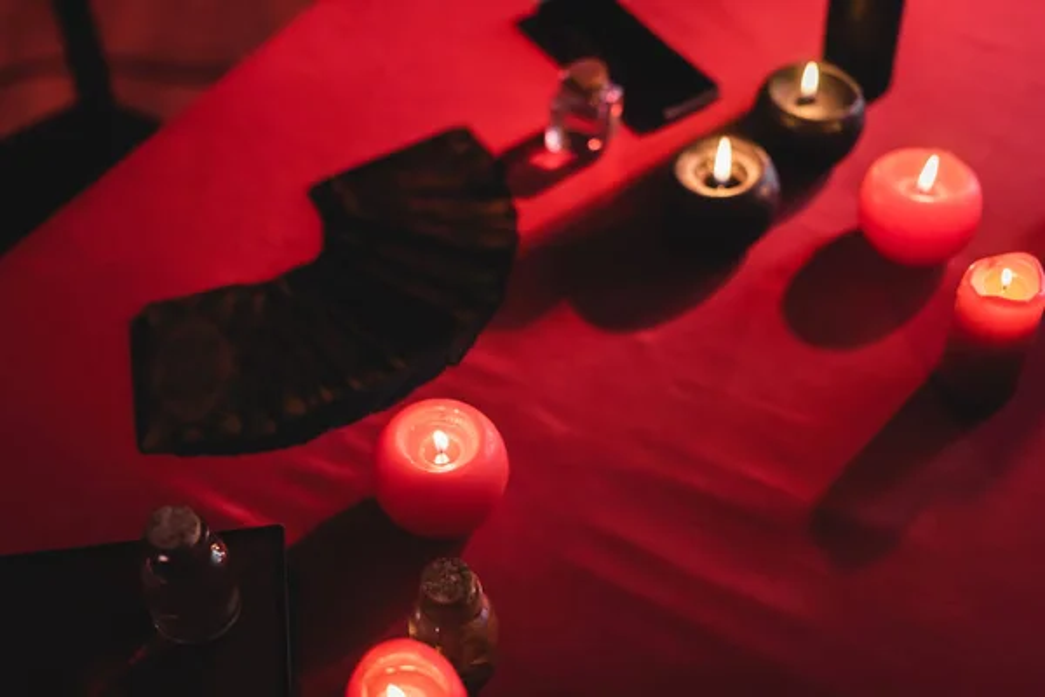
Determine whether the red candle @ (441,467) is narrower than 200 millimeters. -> Yes
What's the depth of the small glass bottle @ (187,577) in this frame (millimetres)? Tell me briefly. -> 1069 millimeters, roughly.
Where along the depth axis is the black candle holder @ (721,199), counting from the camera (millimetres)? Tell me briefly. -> 1265 millimeters from the camera.
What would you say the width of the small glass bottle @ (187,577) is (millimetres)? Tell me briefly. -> About 49 millimeters, judging by the image.
